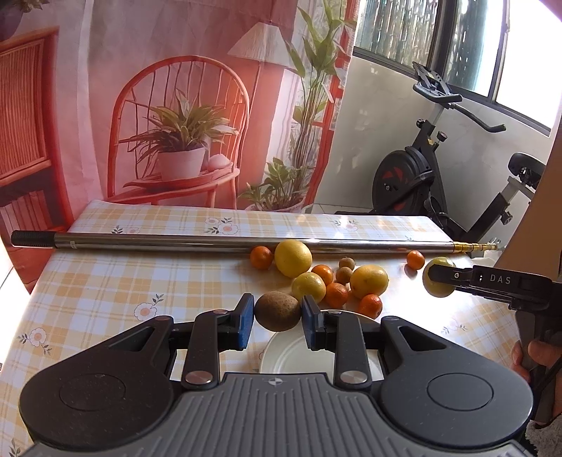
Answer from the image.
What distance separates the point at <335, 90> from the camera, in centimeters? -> 93.5 centimeters.
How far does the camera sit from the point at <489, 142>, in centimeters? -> 96.6 centimeters.
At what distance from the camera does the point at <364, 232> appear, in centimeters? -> 56.8 centimeters.
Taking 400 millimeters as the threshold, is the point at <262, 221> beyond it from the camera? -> Yes.
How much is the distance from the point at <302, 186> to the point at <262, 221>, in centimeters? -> 60.4 centimeters.
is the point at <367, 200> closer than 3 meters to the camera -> Yes.
